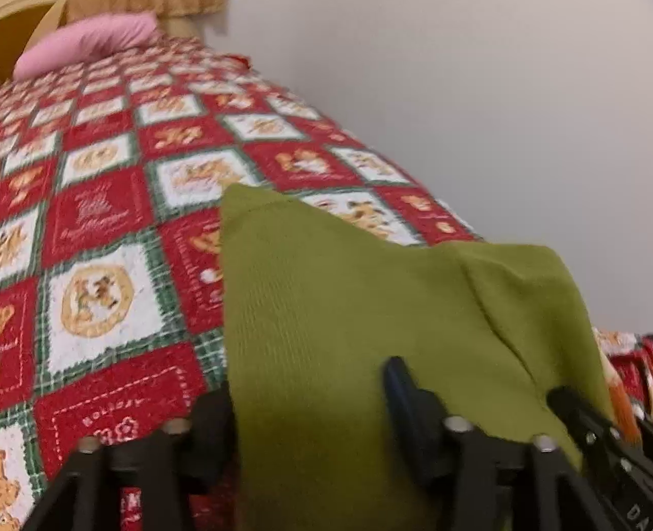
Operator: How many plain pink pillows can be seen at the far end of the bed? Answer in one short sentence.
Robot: There is one plain pink pillow.
Operator: What distance separates the surface at (x=565, y=223) from the camera? Give it in inches. A rough figure will do.
Robot: 33
Operator: Please compare the bed seen at (x=107, y=225) and the green sweater seen at (x=347, y=327) and say which is nearer to the camera.
Robot: green sweater
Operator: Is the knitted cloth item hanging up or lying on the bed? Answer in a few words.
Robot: Lying on the bed
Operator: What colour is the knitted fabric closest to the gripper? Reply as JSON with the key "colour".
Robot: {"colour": "olive green"}
